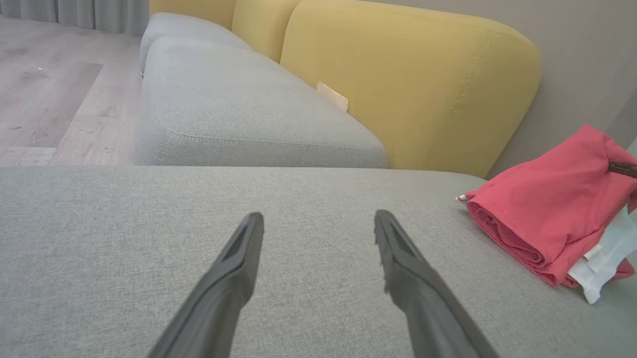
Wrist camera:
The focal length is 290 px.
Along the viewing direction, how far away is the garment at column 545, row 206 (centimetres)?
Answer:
That's 35.0 centimetres.
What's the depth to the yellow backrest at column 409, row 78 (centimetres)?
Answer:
The depth is 76.2 centimetres.
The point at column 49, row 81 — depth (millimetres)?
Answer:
Maybe 1386 millimetres.
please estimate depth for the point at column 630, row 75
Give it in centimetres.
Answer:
Looks like 59.7 centimetres.
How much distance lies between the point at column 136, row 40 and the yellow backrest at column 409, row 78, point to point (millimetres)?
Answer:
Close to 3009 millimetres.
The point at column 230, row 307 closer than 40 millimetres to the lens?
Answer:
No.
